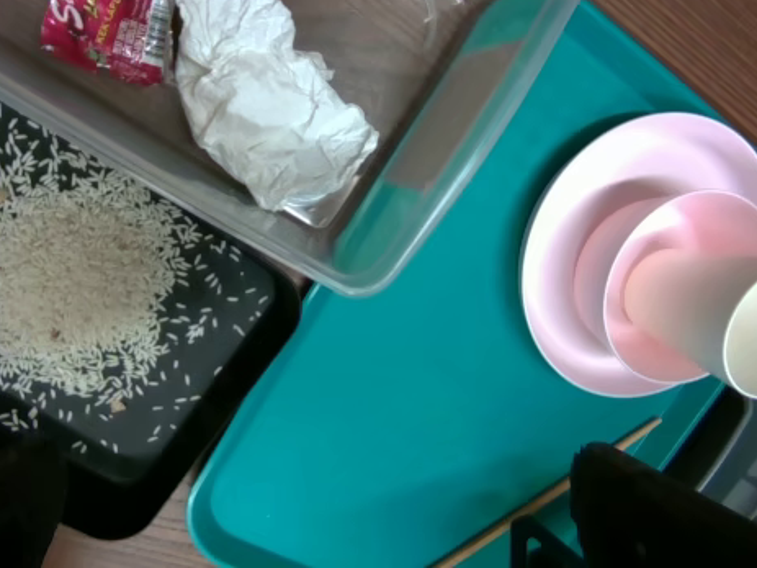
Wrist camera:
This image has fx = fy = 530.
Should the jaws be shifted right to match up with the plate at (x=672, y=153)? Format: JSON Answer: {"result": true}
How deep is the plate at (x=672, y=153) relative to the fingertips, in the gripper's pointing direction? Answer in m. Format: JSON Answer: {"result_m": 0.259}
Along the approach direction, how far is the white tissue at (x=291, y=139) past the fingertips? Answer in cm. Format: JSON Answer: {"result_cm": 19.0}
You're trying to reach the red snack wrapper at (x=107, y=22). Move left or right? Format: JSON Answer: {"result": "left"}
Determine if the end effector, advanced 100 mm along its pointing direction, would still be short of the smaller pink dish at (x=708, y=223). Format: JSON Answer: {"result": true}
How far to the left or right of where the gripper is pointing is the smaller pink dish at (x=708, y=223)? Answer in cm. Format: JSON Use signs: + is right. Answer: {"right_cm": 24.5}
